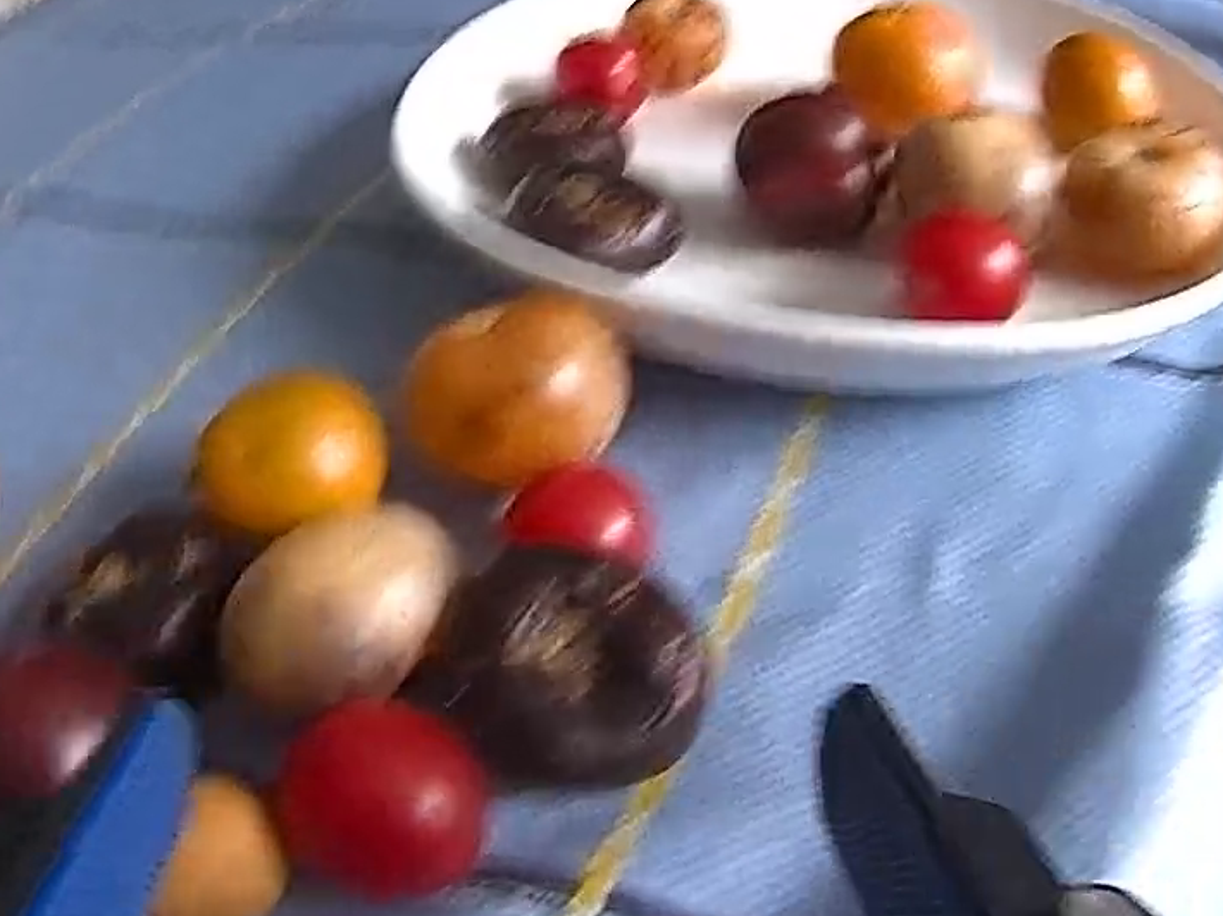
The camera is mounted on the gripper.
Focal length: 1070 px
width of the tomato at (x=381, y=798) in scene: 3 cm.
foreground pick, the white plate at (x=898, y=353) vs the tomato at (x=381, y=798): The tomato.
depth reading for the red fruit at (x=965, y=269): 21 cm.
